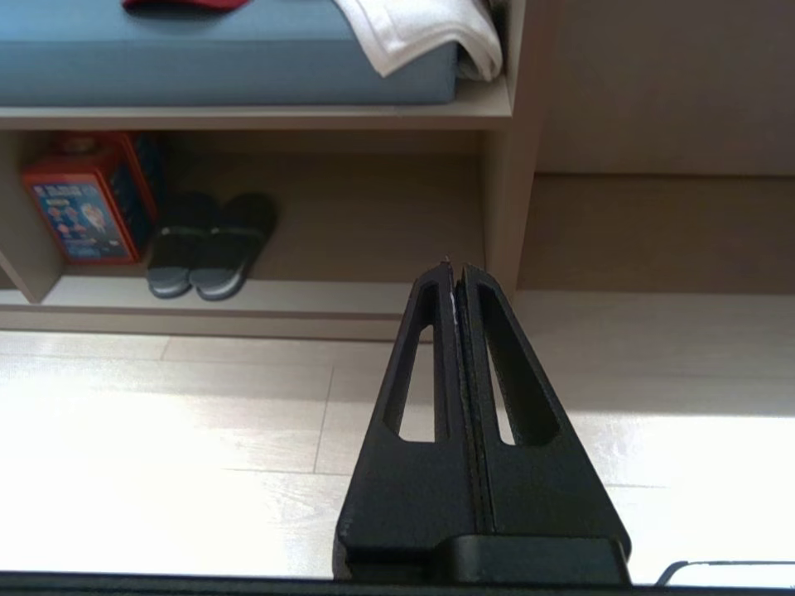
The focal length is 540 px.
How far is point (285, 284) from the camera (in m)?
0.957
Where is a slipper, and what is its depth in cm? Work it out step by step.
Location: (245, 226)
Endpoints: (211, 234), (256, 258)
Span in pixels = sqrt((256 - 211)**2 + (258 - 234)**2) = 51 px
True span ~ 9.8 cm
Distance from the camera = focal length * true span / span in pixels = 540 * 9.8 / 51 = 103.8 cm
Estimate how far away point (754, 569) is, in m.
0.467
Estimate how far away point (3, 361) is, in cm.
94.8
